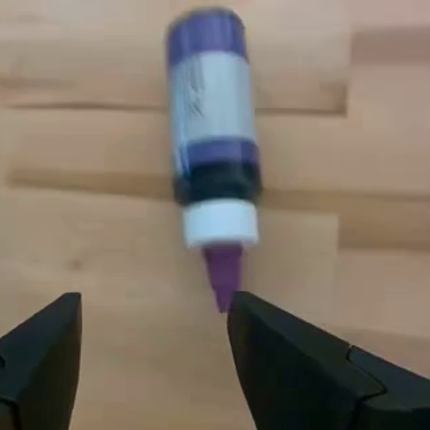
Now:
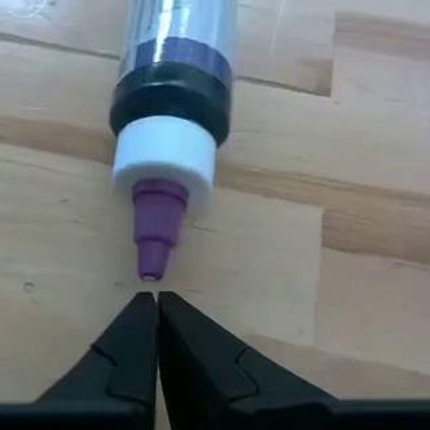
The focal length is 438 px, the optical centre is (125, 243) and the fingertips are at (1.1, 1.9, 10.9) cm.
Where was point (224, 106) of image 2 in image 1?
[256, 179]
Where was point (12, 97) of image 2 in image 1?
[98, 156]
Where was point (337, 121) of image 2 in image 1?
[352, 138]
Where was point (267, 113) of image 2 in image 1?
[292, 141]
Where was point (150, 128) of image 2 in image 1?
[207, 210]
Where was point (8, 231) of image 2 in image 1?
[111, 259]
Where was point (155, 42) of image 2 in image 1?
[200, 145]
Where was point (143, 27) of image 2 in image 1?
[189, 127]
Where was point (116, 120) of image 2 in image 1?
[181, 198]
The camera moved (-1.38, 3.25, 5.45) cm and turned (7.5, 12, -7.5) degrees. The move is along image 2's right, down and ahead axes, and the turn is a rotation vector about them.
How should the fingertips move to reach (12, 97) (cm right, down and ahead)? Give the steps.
Same point in image 1: (98, 156)
Lens distortion: small
Without the rotation = (98, 156) rotated by (-7.5, -12, 7.5) degrees = (13, 204)
Parallax in y = 204 - 97 = 107 px
Pixels from centre = 204 - 243 = -39 px
Depth = (focal length * move down - pixels from centre * move ahead) / parallax = (438 * 3.25 - (-39) * 5.45) / 107 = (1423.5 - (-212.55)) / 107 = 1636.05 / 107 = 15.3 cm
Right of the camera = (x - centre x) * depth / focal length = (12 - 125) * 15.3 / 438 = -3.9 cm
Down from the camera = (y - centre y) * depth / focal length = (97 - 243) * 15.3 / 438 = -5.1 cm
From the fingertips = (right, down, depth) - fingertips = (-3.9, -5.1, 15.3) - (1.1, 1.9, 10.9) = (-5.0, -7.0, 4.4) cm
Between the fingers? no
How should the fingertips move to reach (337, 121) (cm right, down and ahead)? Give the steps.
Same point in image 1: (352, 138)
Lens distortion: small
Without the rotation = (352, 138) rotated by (-7.5, -12, 7.5) degrees = (250, 225)
Parallax in y = 225 - 121 = 104 px
Pixels from centre = 225 - 243 = -18 px
Depth = (focal length * move down - pixels from centre * move ahead) / parallax = (438 * 3.25 - (-18) * 5.45) / 104 = (1423.5 - (-98.1)) / 104 = 1521.6 / 104 = 14.6 cm
Right of the camera = (x - centre x) * depth / focal length = (337 - 125) * 14.6 / 438 = 7.1 cm
Down from the camera = (y - centre y) * depth / focal length = (121 - 243) * 14.6 / 438 = -4.1 cm
From the fingertips = (right, down, depth) - fingertips = (7.1, -4.1, 14.6) - (1.1, 1.9, 10.9) = (6.0, -6.0, 3.7) cm
Between the fingers? no
